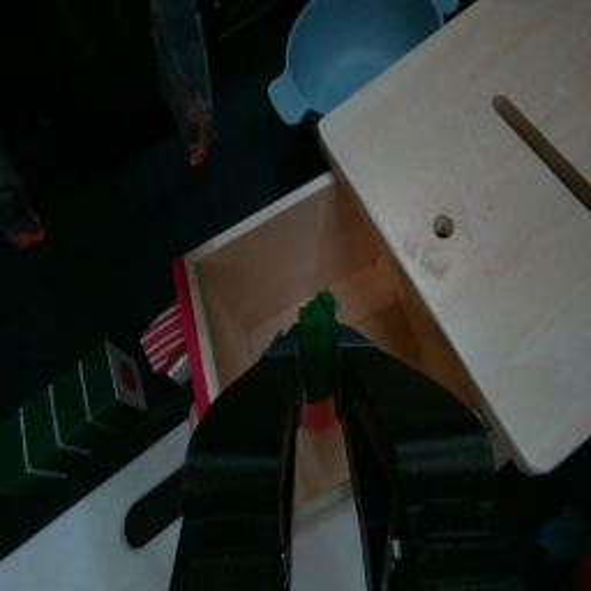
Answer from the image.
**From this vantage point, how far off is the blue bowl at column 356, row 47?**
28.5 centimeters

**Tell me the distance from the viewpoint to the open drawer at column 238, row 282.**
20.5 centimeters

**Please tell me the depth of the point at column 287, row 296 as seen from the camera.**
23.7 centimeters

**Which of the point at column 469, row 229 and the point at column 458, row 42 is the camera farther from?**
the point at column 458, row 42

**What's the spatial distance between the open drawer at column 238, row 282 and the point at column 232, row 515?**
14.1 centimeters

